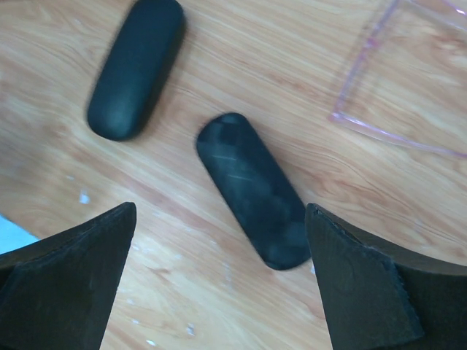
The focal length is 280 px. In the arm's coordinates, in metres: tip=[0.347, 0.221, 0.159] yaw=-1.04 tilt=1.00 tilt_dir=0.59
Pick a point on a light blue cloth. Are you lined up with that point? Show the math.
Light blue cloth: pixel (13, 237)
Where the gripper would land if lowered straight down: (234, 210)
Gap right in the picture: about -0.247 m
Gap up in the picture: about -0.031 m
Picture right, in the arm's axes = (cos(yaw), sin(yaw)) = (cos(-1.04), sin(-1.04)) = (0.506, -0.862)
Picture up, in the arm's axes = (-sin(yaw), cos(yaw)) = (0.862, 0.506)
Move = gap right * picture right + gap up * picture up = -0.247 * (0.506, -0.862) + (-0.031) * (0.862, 0.506) = (-0.152, 0.197) m
Goal = tip + move = (0.347, 0.221) + (-0.152, 0.197) = (0.195, 0.418) m
Distance to move = sqrt((-0.152)^2 + 0.197^2) = 0.249 m
Lined up (within 0.02 m)? 0.249 >= 0.02, so no
